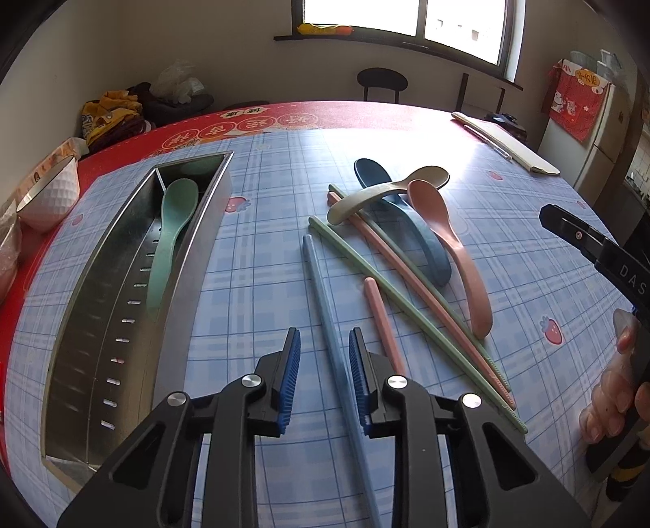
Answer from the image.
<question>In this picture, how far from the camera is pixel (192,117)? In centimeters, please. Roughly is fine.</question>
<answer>77</answer>
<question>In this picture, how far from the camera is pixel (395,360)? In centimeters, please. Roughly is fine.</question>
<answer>13</answer>
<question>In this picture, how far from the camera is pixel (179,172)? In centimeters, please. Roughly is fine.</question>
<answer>21</answer>
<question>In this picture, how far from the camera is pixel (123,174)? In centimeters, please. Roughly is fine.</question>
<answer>29</answer>
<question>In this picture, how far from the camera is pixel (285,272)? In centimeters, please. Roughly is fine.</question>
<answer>17</answer>
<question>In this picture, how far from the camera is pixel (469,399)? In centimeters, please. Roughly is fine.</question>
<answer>7</answer>
